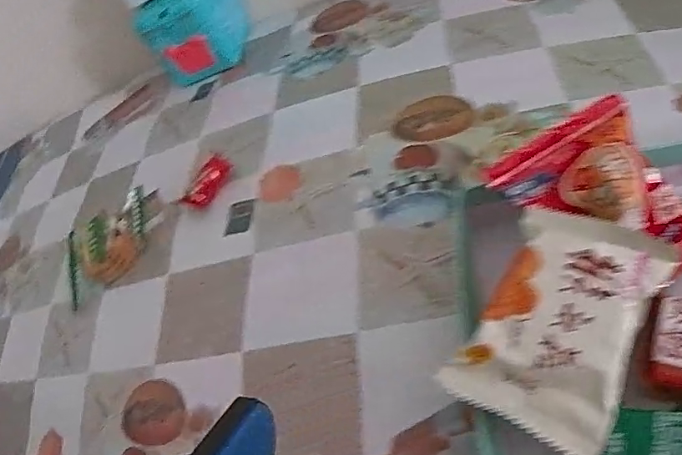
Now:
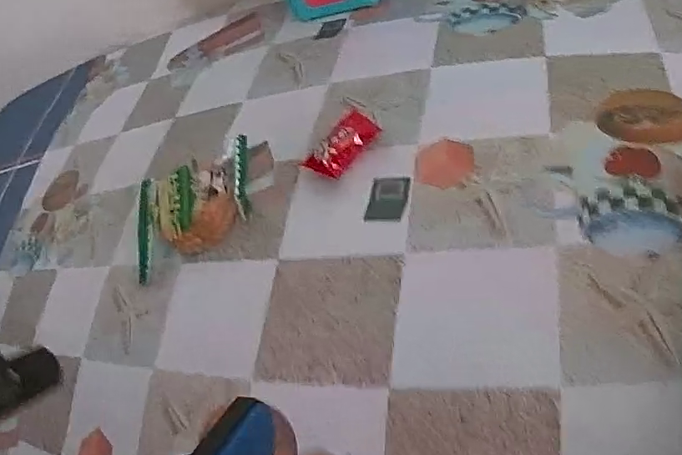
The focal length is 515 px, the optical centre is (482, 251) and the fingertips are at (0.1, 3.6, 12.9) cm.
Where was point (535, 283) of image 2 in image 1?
[341, 260]
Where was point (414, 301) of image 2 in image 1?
[259, 287]
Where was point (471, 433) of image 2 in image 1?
[298, 376]
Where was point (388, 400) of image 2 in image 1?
[243, 361]
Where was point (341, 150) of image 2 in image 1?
[205, 186]
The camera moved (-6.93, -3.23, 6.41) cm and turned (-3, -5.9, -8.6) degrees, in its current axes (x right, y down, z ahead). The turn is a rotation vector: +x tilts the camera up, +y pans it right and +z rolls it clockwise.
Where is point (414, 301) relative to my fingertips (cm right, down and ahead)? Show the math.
In image 1: (259, 287)
Lens distortion: too large to triangulate
Estimated depth ≈ 21.6 cm
Right of the camera = (x - centre x) * depth / focal length = (414 - 482) * 21.6 / 515 = -2.9 cm
Down from the camera = (y - centre y) * depth / focal length = (301 - 251) * 21.6 / 515 = 2.1 cm
Offset = (right, down, depth) - fingertips = (-2.9, 2.1, 21.6) - (0.1, 3.6, 12.9) = (-3.0, -1.5, 8.7) cm
Between the fingers? no
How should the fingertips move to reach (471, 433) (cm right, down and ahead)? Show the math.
In image 1: (298, 376)
Lens distortion: too large to triangulate
Estimated depth ≈ 18.5 cm
Right of the camera ≈ -0.4 cm
Down from the camera ≈ 6.9 cm
Offset = (right, down, depth) - fingertips = (-0.4, 6.9, 18.5) - (0.1, 3.6, 12.9) = (-0.5, 3.3, 5.6) cm
Between the fingers? no
